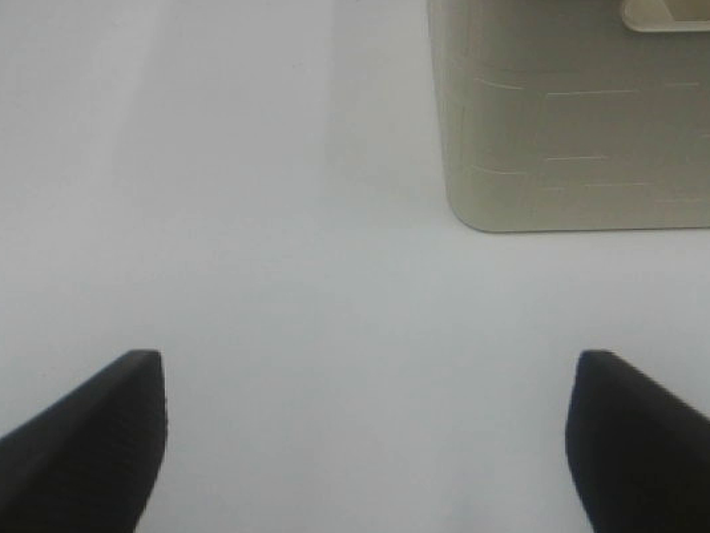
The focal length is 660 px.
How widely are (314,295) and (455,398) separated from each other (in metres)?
0.100

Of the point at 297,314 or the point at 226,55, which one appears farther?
the point at 226,55

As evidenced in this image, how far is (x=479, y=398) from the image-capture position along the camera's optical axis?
349 millimetres

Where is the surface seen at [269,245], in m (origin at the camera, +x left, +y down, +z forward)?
(0.053, -0.013, 0.411)

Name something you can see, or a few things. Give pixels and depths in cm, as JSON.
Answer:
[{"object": "beige rectangular plastic bin", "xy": [605, 130], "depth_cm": 32.5}]

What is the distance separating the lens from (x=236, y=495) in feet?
1.056

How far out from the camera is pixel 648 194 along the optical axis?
371 mm

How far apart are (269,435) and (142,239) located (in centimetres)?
15.3

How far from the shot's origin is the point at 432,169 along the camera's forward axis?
1.473ft

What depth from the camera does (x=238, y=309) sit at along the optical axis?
384mm

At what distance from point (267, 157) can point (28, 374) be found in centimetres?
19.8

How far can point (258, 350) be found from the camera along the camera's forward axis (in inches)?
14.50

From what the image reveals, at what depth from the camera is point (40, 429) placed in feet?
0.295

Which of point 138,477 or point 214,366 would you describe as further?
point 214,366

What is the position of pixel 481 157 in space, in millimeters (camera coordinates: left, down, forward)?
(-68, -58, 350)

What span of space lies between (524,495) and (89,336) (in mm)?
241

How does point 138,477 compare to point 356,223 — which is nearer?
point 138,477

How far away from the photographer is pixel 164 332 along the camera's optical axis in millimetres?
374
